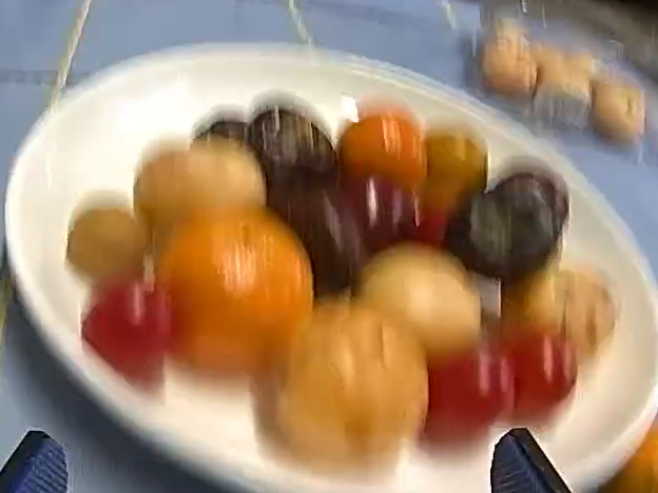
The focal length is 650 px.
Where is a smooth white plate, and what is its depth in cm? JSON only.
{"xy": [86, 145], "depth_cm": 24.7}
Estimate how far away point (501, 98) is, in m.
0.436
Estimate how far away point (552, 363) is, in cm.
19.5
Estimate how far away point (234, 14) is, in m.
0.449
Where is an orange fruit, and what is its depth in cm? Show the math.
Position in the image: (233, 269)
Edge pixels: (217, 212), (260, 369)
Size in the image = sqrt((260 - 217)^2 + (369 - 212)^2) = 163 px
Actual size ≈ 4.8 cm
Distance = focal length * actual size / size in the image = 650 * 4.8 / 163 = 19.1 cm
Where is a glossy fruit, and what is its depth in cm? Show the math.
Position in the image: (128, 331)
Edge pixels: (86, 313), (173, 343)
Size in the image = sqrt((173 - 86)^2 + (343 - 313)^2) = 92 px
Actual size ≈ 2.4 cm
Distance = focal length * actual size / size in the image = 650 * 2.4 / 92 = 17.0 cm
